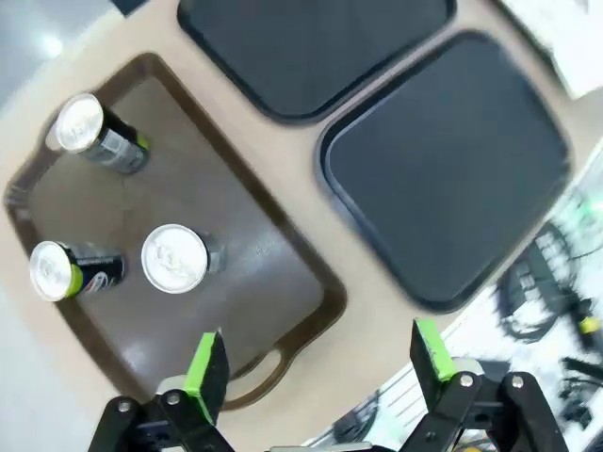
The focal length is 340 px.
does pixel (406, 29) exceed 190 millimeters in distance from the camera Yep.
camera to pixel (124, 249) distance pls 349 millimeters.
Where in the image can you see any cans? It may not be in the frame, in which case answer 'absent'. (177, 259)
